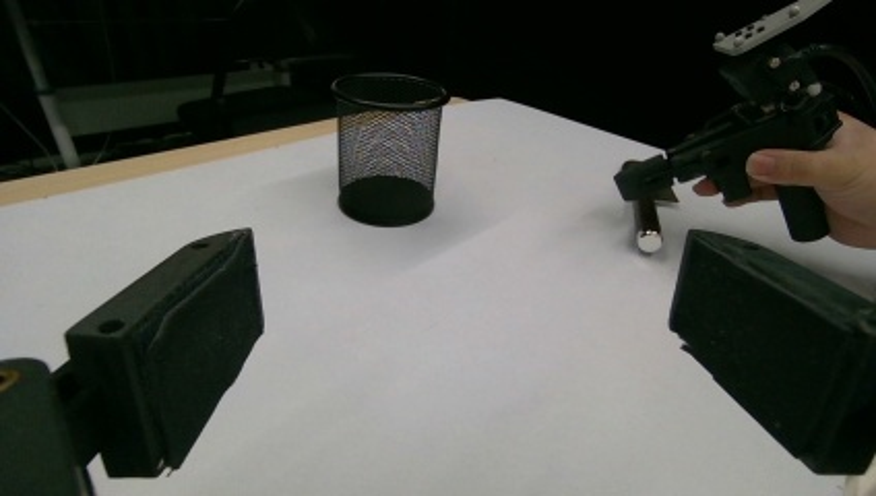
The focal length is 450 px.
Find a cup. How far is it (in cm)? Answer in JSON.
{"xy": [372, 187], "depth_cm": 34.2}
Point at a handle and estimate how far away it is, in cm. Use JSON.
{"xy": [800, 201], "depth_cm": 31.7}
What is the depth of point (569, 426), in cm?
21.9
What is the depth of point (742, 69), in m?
0.301
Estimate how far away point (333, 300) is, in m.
0.280
